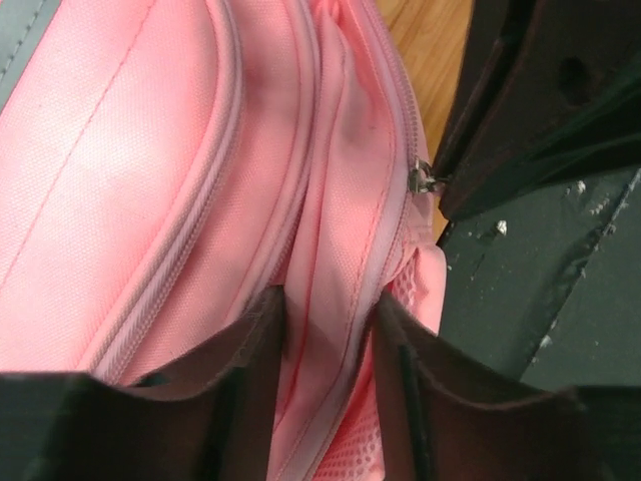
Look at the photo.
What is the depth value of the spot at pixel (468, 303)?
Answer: 19.7 cm
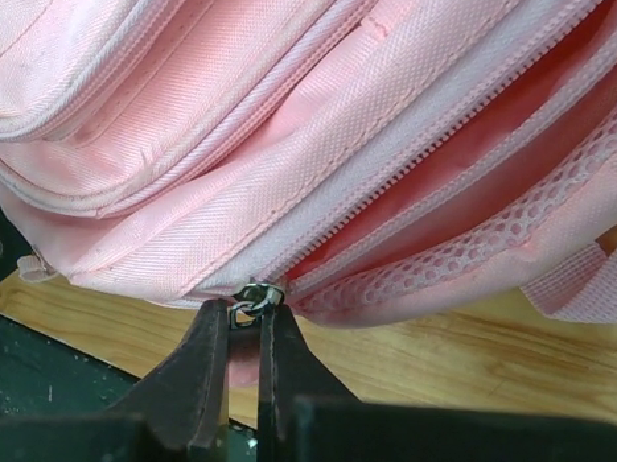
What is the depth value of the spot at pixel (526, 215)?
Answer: 12.5 cm
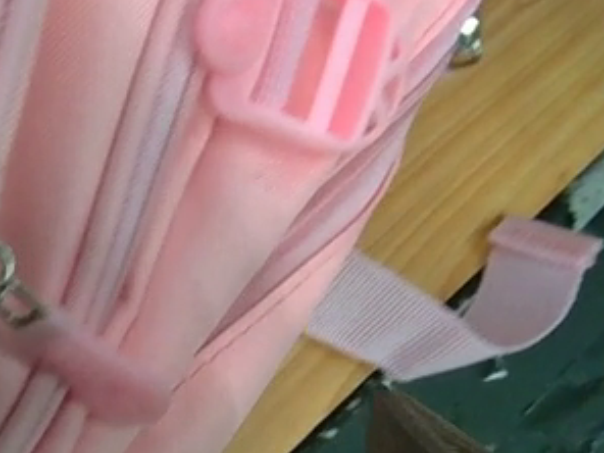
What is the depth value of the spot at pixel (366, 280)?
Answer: 22.7 cm
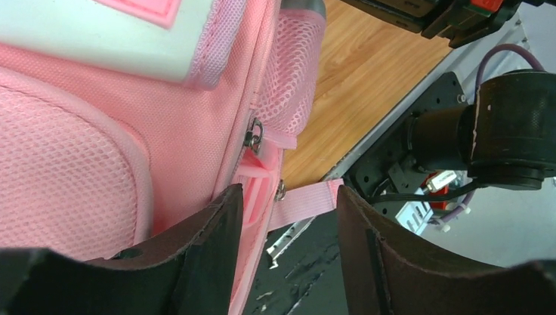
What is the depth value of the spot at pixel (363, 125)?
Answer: 31.9 cm
